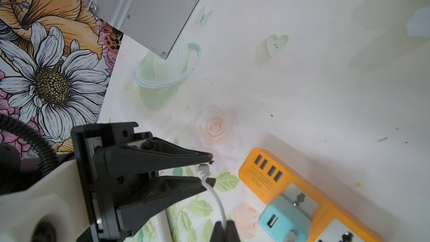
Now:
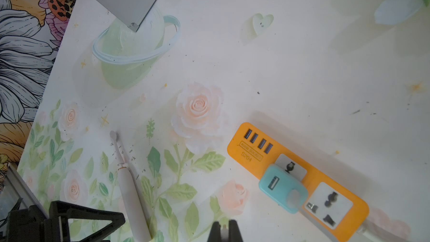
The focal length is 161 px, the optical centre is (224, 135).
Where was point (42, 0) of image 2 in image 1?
[99, 39]
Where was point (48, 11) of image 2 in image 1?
[103, 46]
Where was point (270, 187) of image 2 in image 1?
[269, 224]
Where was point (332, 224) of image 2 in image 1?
out of view
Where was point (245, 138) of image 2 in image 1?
[255, 163]
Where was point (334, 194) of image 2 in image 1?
[350, 234]
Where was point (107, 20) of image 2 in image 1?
[144, 50]
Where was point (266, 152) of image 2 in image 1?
[276, 180]
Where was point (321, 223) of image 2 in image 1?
out of view
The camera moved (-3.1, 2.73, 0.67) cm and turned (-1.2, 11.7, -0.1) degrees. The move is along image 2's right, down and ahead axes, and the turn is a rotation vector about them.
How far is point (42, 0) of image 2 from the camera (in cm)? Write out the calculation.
Same point in image 1: (99, 39)
Lens distortion: small, but non-square pixels can throw off triangulation
Depth ≈ 46.0 cm
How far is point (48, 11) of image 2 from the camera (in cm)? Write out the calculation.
Same point in image 1: (103, 46)
Lens distortion: small, but non-square pixels can throw off triangulation
Depth ≈ 47.5 cm
